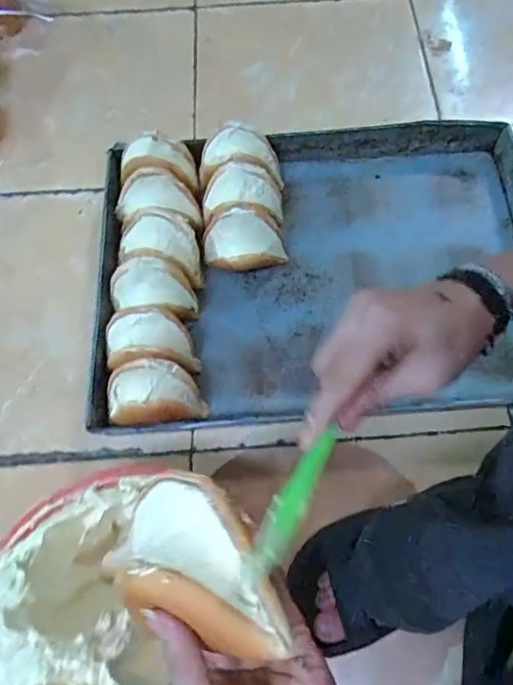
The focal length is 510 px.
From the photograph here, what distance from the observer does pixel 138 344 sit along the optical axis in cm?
61.6

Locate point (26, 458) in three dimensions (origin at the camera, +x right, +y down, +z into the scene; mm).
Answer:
(-281, 141, 662)

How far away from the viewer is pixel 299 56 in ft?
2.77

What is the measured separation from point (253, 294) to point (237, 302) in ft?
0.08

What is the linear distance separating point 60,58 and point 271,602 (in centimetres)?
92.9

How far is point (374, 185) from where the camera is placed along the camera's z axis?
752 mm

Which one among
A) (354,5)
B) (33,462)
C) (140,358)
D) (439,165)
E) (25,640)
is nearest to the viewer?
(25,640)

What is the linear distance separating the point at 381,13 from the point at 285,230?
1.527 ft

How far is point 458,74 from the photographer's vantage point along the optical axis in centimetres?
81.3

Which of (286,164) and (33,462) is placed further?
(286,164)

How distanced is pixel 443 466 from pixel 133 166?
0.56m

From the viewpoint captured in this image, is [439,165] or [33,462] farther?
[439,165]

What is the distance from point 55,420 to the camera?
679 millimetres

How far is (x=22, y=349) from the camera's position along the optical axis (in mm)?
720

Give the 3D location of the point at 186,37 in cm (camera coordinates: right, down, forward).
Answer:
(-12.8, -56.4, 91.6)

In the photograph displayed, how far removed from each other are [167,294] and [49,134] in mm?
423

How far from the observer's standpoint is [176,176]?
2.276 ft

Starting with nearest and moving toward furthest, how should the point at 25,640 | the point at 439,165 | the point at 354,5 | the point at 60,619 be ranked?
the point at 25,640 < the point at 60,619 < the point at 439,165 < the point at 354,5

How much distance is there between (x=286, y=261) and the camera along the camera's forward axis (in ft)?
2.35

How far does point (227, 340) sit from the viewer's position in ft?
2.29

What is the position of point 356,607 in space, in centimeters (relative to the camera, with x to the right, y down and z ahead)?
(10.4, 27.1, 53.5)

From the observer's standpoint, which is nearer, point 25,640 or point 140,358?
point 25,640

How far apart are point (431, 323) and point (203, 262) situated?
0.46 metres
